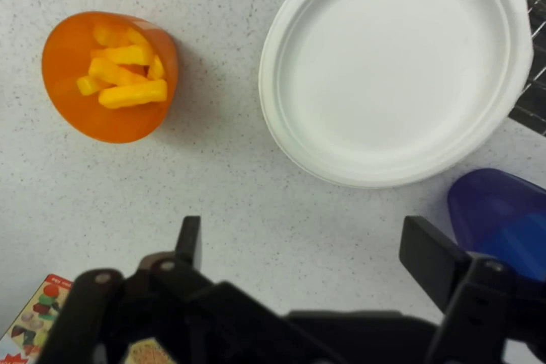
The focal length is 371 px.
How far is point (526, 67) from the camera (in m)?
0.252
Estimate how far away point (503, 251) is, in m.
0.224
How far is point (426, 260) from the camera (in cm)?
13.6
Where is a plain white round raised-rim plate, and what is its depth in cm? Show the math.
Pixel: (392, 86)
Opposite edges: (259, 94), (521, 94)
Span in pixels = 521 − 259 = 262 px
Actual span ≈ 18.5 cm
Distance from the camera = focal length × actual span / span in pixels = 371 × 18.5 / 262 = 26.2 cm
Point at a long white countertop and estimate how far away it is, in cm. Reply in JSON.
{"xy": [230, 188], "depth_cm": 33.8}
